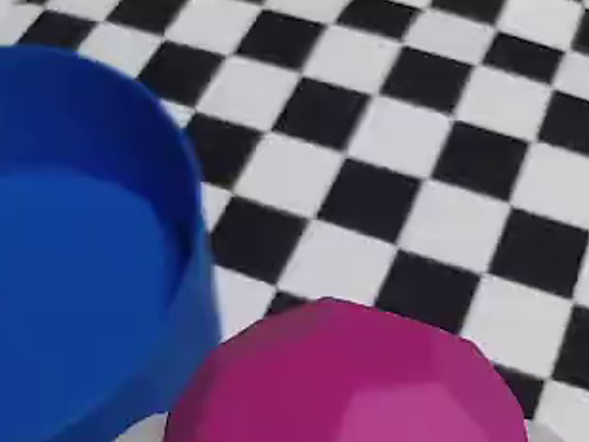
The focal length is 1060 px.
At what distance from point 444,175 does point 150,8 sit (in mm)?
100

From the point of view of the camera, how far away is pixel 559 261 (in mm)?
227

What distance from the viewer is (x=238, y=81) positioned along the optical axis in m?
0.266

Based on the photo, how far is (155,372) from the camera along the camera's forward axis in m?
0.175

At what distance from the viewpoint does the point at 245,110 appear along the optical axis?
0.260 metres

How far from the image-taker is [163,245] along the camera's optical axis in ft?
0.765

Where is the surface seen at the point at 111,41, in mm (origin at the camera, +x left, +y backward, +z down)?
(50, -278, -49)

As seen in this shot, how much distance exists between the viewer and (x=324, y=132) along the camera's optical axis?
254 mm

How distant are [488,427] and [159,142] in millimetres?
135

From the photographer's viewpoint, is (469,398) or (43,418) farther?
(43,418)

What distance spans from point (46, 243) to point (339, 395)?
0.158 metres

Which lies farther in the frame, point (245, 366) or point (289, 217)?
point (289, 217)

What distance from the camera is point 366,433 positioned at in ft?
0.291

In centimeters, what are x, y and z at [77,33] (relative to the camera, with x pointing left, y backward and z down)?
(6.1, -28.1, -5.2)

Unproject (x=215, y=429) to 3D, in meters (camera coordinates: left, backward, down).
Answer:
(0.007, -0.094, 0.019)

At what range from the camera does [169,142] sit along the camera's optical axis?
209 millimetres

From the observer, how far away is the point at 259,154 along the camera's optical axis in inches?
9.87

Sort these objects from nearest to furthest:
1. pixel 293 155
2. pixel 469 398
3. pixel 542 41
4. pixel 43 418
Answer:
pixel 469 398
pixel 43 418
pixel 293 155
pixel 542 41

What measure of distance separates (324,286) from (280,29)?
84 mm

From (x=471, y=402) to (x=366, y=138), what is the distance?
16.2cm

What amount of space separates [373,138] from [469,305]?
2.03 inches

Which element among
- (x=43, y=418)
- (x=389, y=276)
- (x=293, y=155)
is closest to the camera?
(x=43, y=418)

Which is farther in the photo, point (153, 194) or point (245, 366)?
point (153, 194)
